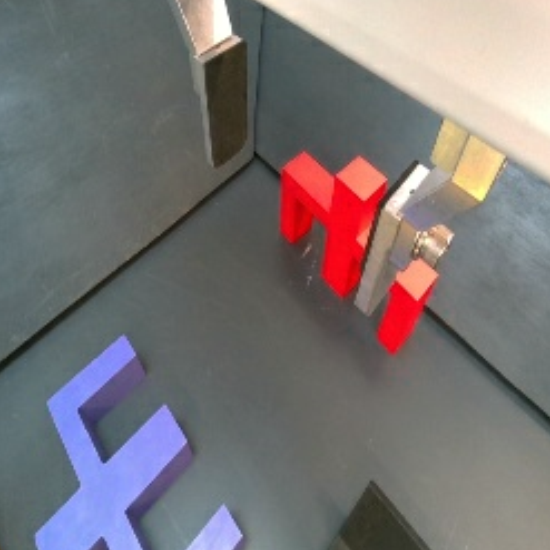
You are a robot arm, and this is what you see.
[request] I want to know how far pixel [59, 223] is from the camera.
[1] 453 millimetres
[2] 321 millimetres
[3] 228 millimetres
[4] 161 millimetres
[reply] 2
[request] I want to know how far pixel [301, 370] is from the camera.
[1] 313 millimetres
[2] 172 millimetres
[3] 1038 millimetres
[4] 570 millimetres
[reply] 1
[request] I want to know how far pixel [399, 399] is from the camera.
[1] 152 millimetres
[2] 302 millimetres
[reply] 2
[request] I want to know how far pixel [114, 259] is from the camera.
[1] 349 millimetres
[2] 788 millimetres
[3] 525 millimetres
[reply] 1
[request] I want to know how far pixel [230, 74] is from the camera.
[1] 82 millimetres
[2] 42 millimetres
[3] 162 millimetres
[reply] 3
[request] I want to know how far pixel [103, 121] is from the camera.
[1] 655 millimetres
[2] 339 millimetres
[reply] 2
